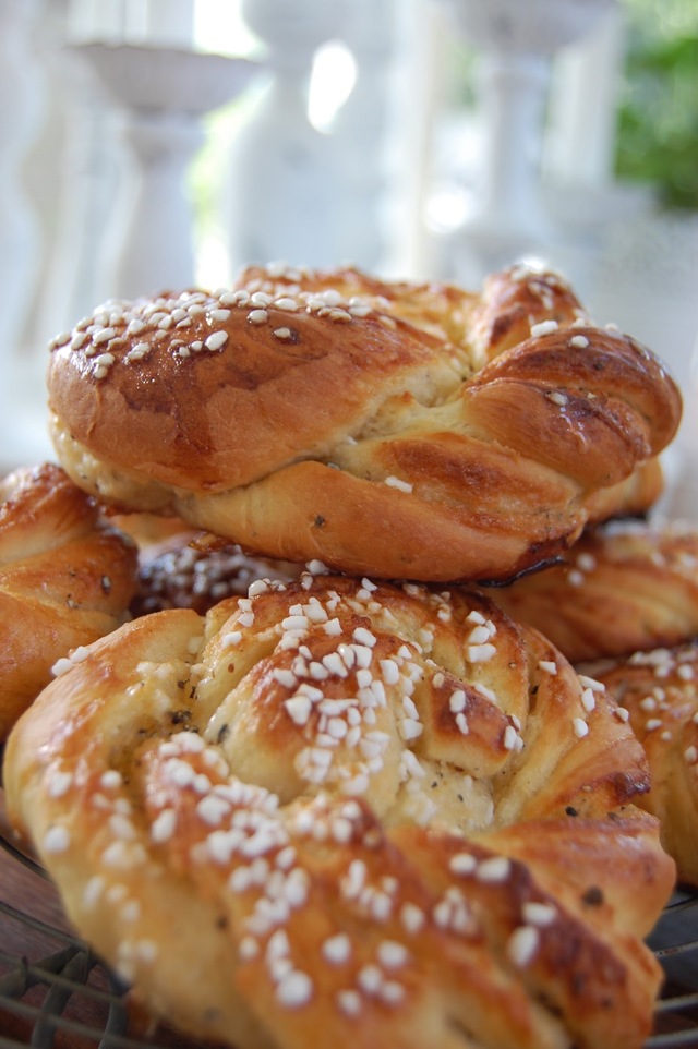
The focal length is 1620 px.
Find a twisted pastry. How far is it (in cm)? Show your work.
Location: (362, 420)
Edges: (52, 402), (672, 433)
Apparent span = √((672 - 52)² + (433 - 402)²) = 621 px
Real span ≈ 10.5 cm
Depth = focal length · real span / apparent span = 1620 · 10.5 / 621 = 27.4 cm
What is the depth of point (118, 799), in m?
0.24
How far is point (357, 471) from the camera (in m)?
0.27
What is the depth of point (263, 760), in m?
0.25
